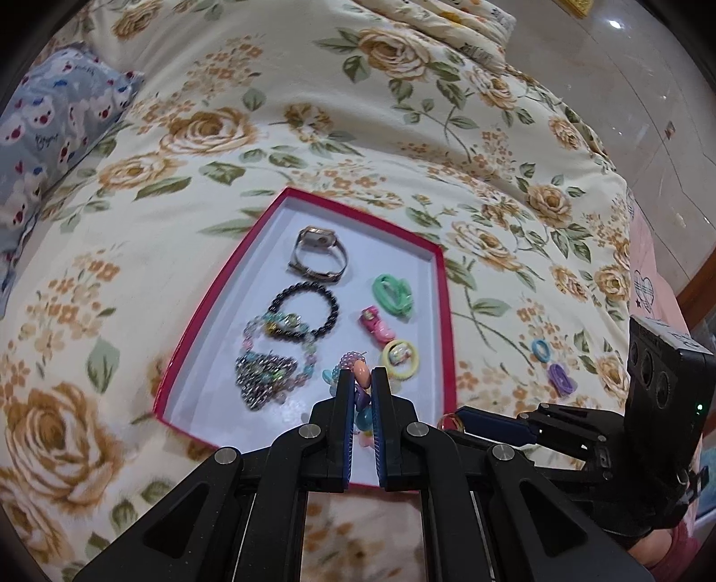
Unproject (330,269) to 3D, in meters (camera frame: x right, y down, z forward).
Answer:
(-0.034, -0.039, 0.288)

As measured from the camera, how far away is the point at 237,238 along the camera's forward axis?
0.880 ft

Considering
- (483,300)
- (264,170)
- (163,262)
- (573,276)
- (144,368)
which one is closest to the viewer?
(144,368)

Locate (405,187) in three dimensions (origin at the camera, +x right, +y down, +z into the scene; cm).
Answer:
(7.8, -22.0, 47.2)

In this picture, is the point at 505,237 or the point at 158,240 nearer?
the point at 158,240

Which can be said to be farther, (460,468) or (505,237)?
(505,237)

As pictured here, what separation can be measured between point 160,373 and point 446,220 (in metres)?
0.456

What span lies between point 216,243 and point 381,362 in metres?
0.209

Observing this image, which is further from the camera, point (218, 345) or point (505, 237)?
point (505, 237)

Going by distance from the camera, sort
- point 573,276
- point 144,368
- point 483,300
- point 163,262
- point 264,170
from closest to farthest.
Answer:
1. point 144,368
2. point 163,262
3. point 483,300
4. point 264,170
5. point 573,276

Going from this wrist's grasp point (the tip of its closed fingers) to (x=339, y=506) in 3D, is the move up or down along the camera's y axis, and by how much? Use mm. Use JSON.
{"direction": "down", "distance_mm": 97}

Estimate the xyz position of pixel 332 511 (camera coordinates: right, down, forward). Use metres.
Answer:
(-0.020, 0.133, 0.143)

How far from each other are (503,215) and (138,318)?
27.16 inches

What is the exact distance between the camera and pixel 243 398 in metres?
0.178

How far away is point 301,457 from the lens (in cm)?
6.9

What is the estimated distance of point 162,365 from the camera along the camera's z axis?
0.179 m

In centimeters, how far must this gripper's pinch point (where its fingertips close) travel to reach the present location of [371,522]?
11.1

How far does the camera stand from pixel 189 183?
317 mm

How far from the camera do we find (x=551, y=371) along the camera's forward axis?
0.960ft

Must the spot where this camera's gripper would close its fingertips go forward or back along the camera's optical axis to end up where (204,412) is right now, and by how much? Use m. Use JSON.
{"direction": "forward", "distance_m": 0.031}

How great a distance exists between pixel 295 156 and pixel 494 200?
1.525ft

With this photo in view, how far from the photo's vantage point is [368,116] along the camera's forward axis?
0.458 metres

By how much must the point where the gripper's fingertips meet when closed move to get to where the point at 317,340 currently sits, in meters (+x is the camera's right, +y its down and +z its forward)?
(-0.039, -0.006, 0.103)

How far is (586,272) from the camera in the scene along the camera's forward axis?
0.610 m

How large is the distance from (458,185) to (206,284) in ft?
1.801

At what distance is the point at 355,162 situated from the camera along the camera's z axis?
0.473 m

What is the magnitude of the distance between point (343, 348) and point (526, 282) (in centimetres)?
35.8
